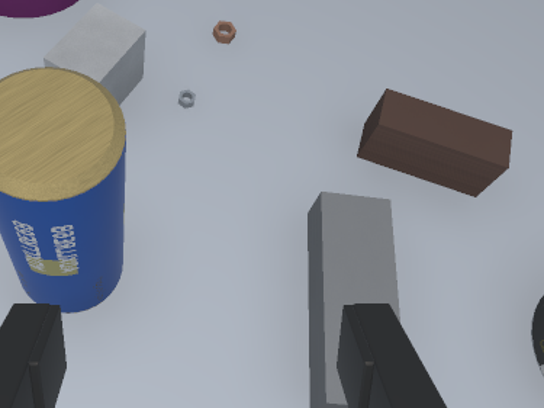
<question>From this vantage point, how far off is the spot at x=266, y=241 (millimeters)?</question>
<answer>About 349 millimeters.</answer>
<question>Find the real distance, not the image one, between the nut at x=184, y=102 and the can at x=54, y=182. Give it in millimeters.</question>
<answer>About 188 millimeters.</answer>
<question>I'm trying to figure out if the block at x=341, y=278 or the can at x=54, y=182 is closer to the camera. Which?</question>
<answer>The can.</answer>
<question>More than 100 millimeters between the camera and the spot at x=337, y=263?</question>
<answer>Yes.</answer>
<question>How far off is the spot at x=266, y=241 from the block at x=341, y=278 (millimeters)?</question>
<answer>About 51 millimeters.</answer>
